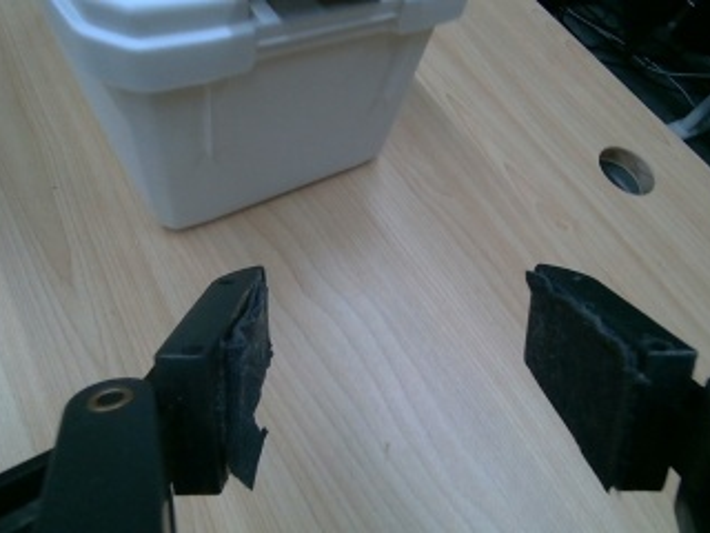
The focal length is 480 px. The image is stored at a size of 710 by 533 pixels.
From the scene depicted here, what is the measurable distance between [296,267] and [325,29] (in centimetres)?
13.1

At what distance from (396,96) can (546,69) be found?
234 mm

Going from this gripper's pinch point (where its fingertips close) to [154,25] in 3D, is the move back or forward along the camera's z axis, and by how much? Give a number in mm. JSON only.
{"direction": "forward", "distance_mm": 40}

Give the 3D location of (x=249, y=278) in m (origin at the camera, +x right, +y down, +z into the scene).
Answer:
(-0.021, 0.002, 0.094)

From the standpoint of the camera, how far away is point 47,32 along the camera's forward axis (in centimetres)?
32.1

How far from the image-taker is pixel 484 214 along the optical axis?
331 millimetres

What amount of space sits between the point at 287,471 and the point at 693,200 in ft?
1.244

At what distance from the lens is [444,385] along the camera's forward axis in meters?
0.264

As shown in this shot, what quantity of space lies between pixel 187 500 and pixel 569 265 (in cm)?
26.9

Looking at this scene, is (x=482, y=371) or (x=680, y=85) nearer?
(x=482, y=371)

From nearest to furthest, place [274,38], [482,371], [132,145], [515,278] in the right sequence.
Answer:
[274,38] → [132,145] → [482,371] → [515,278]

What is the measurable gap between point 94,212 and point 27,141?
6.5cm

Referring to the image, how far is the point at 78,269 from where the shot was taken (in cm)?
25.1

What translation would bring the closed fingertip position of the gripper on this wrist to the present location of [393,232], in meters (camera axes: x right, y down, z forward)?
(0.016, -0.030, 0.194)

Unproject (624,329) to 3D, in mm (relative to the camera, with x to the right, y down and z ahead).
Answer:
(41, 10, 72)

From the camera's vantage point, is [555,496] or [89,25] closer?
[89,25]

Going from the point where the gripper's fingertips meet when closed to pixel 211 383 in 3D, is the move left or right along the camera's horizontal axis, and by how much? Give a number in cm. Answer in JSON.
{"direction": "left", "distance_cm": 3.0}

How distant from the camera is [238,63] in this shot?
0.576 feet

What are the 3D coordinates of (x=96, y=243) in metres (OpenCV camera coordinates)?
(-0.140, -0.013, 0.260)

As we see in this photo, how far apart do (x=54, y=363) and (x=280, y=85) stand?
0.168 m

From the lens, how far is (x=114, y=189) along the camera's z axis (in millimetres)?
277

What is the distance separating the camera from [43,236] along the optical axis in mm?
256

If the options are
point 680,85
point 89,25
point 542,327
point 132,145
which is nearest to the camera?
point 542,327

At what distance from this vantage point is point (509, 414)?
0.868 feet

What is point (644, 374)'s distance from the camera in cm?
6.7

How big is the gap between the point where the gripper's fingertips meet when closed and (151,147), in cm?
14.2

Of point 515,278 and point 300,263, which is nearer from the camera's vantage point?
point 300,263
